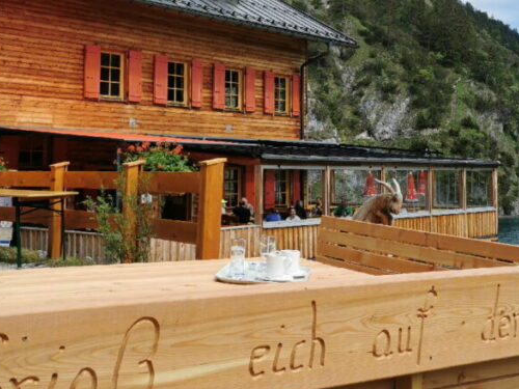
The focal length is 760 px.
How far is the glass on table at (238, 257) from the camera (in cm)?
360.4
